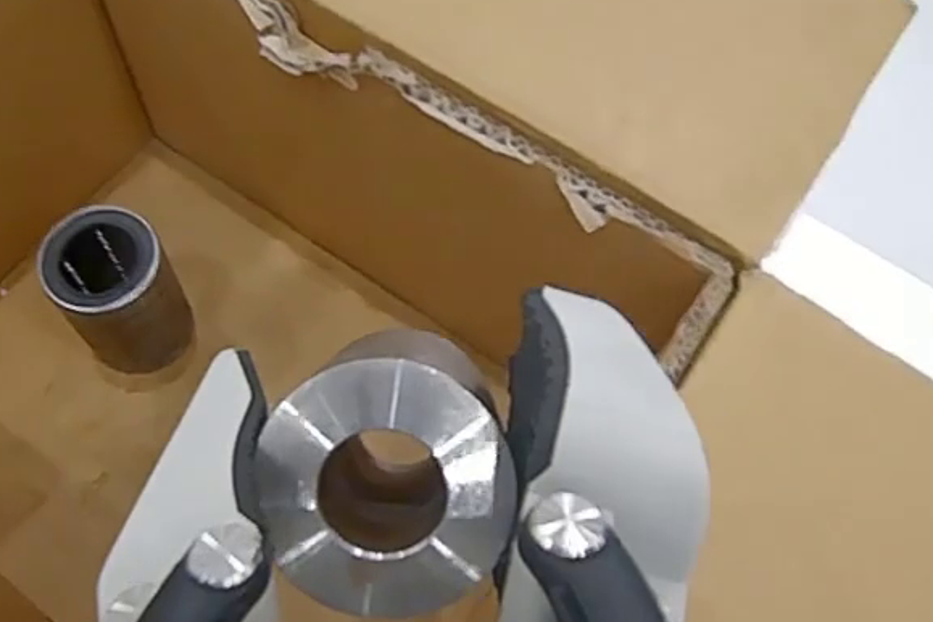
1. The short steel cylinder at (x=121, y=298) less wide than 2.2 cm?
no
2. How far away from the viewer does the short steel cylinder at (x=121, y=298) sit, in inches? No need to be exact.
12 in
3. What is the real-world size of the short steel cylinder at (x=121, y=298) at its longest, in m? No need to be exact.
0.08 m
